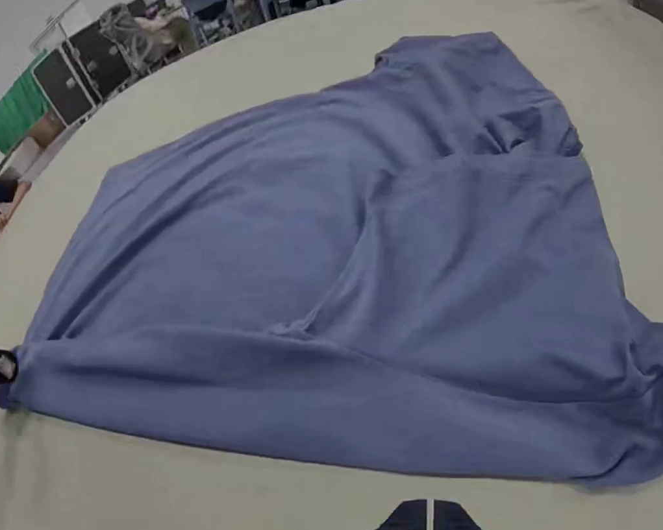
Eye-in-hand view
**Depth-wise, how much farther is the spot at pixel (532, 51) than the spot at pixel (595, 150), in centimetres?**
17.5

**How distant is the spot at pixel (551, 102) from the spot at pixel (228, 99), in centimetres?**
51.6

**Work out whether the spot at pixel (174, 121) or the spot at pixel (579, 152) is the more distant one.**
spot at pixel (174, 121)

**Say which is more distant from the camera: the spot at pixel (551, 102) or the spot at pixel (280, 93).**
spot at pixel (280, 93)

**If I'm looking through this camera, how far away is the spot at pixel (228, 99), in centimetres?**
62.5

